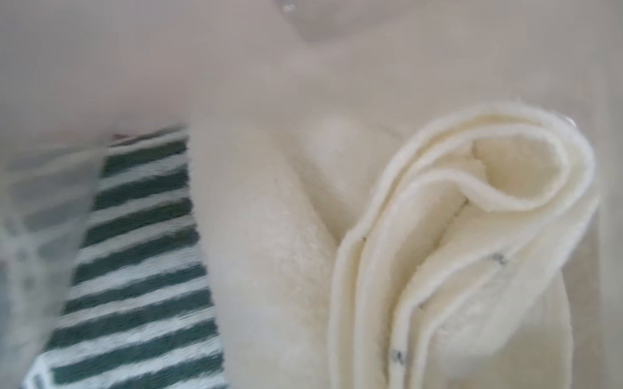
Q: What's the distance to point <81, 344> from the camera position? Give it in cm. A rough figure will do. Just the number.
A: 23
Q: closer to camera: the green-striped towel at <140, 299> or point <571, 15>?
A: green-striped towel at <140, 299>
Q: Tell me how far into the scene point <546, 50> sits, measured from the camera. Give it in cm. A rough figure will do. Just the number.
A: 27
